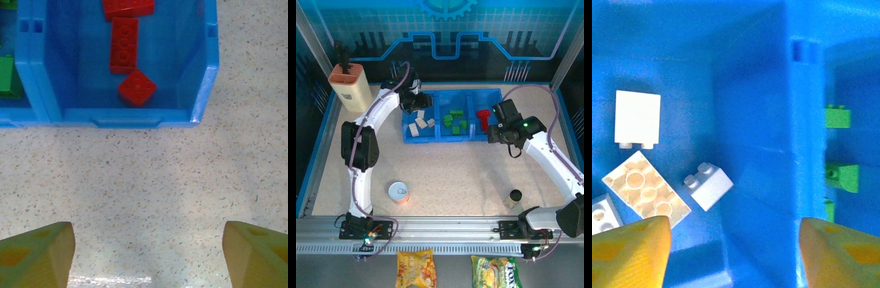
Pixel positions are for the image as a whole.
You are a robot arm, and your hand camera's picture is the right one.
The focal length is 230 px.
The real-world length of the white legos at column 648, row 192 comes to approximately 64 mm.
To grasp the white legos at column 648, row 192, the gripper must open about 31 mm.
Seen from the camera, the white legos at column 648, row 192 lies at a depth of 176 mm.
